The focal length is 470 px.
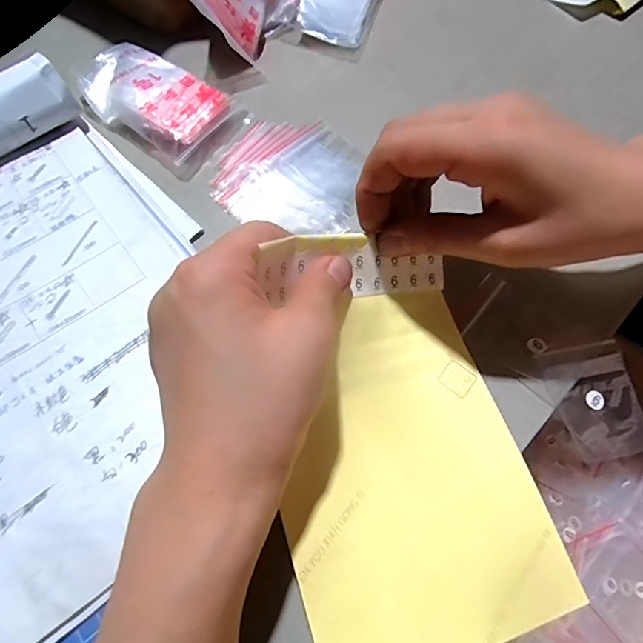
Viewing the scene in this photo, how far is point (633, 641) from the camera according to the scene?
0.311 m

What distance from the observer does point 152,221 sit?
296 mm

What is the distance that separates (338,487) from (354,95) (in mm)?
285

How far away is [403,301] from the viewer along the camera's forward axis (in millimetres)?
265

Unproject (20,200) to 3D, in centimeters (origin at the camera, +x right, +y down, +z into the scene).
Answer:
(-19.0, -7.7, 29.8)

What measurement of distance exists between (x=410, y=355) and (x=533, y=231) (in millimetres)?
90

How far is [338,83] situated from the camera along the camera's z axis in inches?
14.42

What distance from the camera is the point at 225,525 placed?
0.519ft

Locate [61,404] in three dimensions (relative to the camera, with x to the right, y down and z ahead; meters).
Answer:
(-0.136, 0.043, 0.247)

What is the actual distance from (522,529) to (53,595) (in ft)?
0.714

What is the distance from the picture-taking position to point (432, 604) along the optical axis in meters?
0.212

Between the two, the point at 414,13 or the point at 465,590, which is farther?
the point at 414,13

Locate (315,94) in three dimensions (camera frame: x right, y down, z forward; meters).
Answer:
(-0.004, -0.174, 0.362)

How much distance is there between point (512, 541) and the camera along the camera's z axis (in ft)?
0.739

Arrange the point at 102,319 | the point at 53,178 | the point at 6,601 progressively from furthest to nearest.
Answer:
the point at 53,178 → the point at 102,319 → the point at 6,601

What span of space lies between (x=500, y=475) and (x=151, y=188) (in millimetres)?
274

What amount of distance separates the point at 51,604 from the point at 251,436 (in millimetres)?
134

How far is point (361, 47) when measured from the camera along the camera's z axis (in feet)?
1.246

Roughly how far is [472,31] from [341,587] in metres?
0.420

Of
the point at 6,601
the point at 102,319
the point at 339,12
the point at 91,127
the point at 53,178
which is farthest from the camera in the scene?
the point at 339,12

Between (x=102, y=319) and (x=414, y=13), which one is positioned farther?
(x=414, y=13)

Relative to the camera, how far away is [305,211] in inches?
12.01

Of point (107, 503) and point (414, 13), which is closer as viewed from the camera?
point (107, 503)
